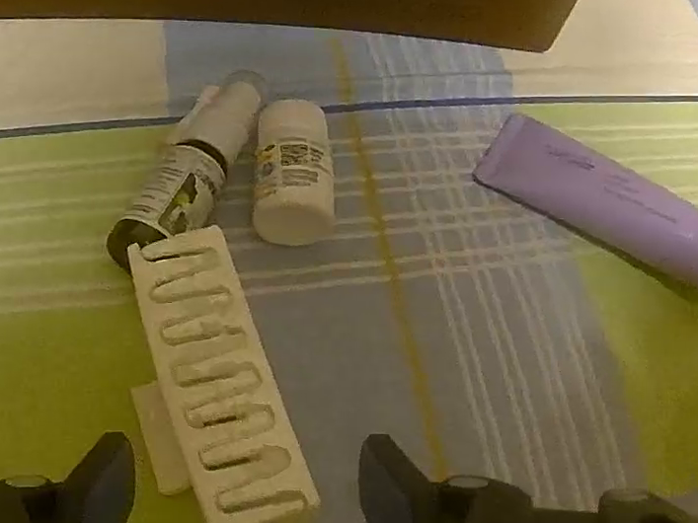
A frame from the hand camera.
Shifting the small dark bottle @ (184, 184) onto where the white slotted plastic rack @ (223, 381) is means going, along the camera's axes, 1 in to the right, 2 in down and 2 in back.
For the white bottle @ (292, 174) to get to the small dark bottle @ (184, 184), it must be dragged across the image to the left.
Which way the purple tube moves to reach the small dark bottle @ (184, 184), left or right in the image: left.
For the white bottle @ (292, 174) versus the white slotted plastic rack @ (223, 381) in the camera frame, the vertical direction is up.
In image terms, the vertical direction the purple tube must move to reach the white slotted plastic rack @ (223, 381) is down.
